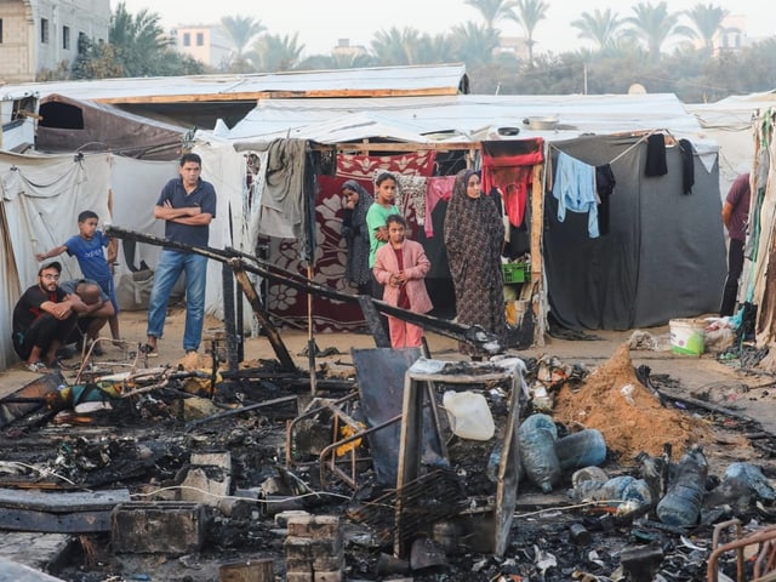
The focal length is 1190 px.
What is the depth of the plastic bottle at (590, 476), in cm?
705.5
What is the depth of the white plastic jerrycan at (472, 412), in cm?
611.7
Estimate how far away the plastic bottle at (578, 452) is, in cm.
758.2
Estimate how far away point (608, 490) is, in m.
6.758
